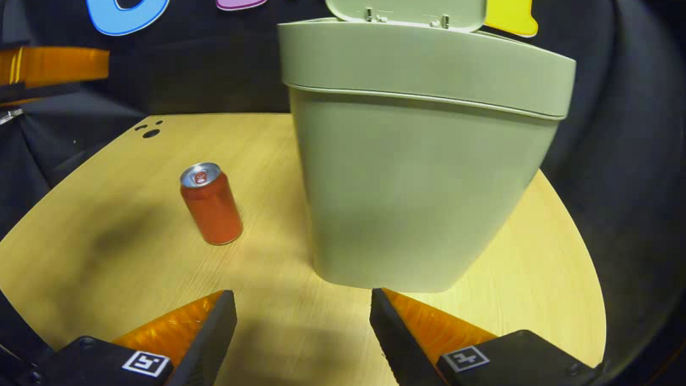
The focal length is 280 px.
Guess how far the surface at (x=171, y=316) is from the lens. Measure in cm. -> 9.8 cm
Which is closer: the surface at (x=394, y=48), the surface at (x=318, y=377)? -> The surface at (x=394, y=48)
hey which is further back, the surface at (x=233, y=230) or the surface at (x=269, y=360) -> The surface at (x=233, y=230)
